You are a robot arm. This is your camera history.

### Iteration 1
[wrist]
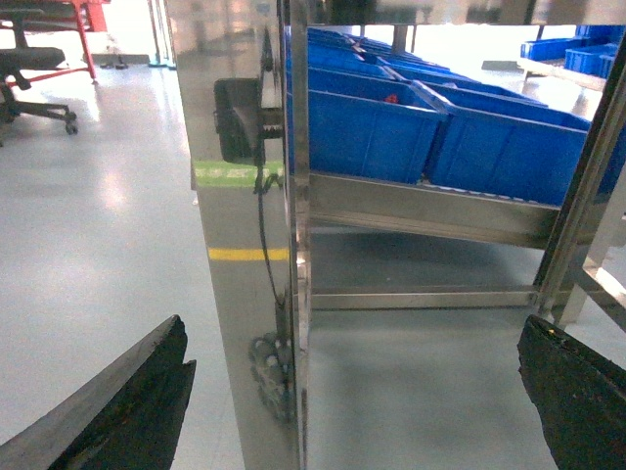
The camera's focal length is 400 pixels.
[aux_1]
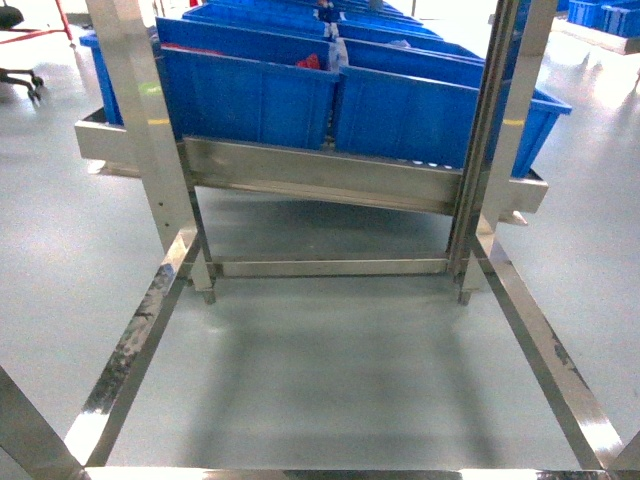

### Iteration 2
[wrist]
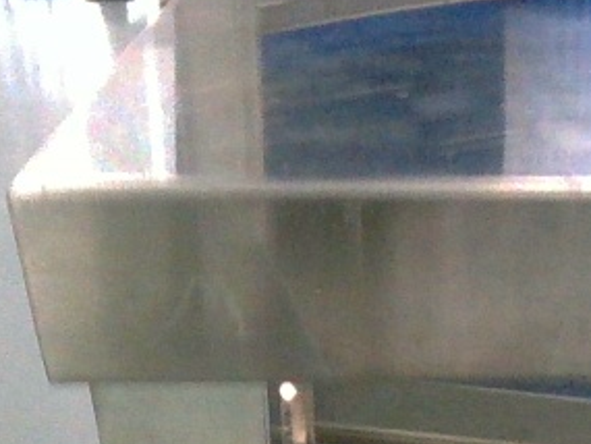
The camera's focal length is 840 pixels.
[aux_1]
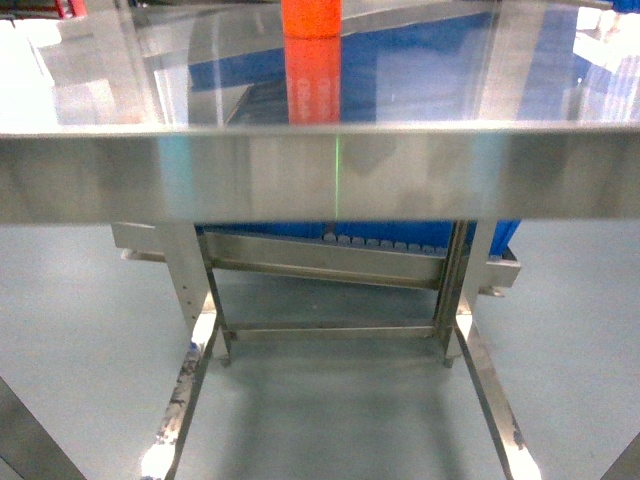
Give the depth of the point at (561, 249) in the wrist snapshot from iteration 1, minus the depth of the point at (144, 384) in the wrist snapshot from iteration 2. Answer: 0.659 meters
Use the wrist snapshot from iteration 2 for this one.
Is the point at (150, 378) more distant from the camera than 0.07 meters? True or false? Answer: True
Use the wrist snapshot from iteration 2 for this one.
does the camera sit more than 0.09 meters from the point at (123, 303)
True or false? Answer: True
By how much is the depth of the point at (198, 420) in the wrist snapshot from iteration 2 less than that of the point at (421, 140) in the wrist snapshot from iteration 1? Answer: 0.644 meters
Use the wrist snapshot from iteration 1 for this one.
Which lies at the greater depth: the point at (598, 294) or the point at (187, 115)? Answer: The point at (598, 294)
